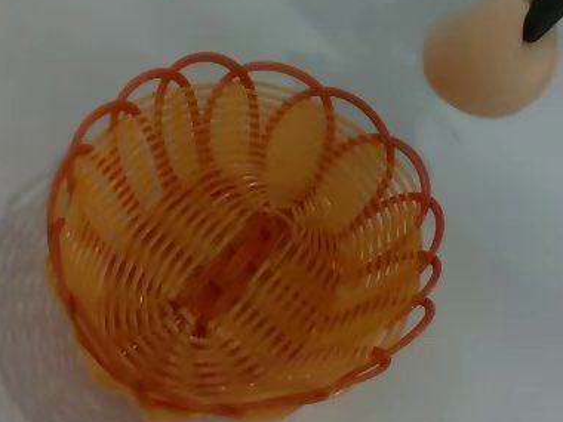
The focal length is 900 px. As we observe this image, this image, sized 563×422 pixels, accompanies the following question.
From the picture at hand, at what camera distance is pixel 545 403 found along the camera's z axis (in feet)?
1.264

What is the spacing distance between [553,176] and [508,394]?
16.2cm

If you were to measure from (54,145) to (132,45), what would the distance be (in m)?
0.081

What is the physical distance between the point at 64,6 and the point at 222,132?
10.8 cm

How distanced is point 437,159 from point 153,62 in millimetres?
151

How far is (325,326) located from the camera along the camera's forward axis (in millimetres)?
328

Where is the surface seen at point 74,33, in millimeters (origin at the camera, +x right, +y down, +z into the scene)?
(-91, -78, 401)

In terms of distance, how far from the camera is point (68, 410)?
0.283m

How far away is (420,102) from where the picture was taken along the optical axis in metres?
0.489

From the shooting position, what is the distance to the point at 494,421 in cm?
36.5

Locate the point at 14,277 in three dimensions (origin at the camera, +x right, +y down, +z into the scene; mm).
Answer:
(-92, 23, 306)

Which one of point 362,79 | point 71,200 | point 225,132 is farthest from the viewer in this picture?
point 362,79

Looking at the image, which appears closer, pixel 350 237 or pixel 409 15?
pixel 350 237

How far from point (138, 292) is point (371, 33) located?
0.257 metres

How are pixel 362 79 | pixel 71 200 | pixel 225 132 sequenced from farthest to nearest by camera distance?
pixel 362 79 > pixel 225 132 > pixel 71 200

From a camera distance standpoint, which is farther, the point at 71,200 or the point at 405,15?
the point at 405,15

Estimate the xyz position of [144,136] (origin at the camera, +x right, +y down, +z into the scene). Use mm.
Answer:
(-50, -27, 330)

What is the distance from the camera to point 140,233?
324 mm

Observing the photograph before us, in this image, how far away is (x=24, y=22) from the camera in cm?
39.0

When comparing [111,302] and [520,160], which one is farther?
[520,160]

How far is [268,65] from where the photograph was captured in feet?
1.400

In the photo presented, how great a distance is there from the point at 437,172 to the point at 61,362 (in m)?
0.231

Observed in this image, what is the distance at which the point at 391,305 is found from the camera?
1.029ft
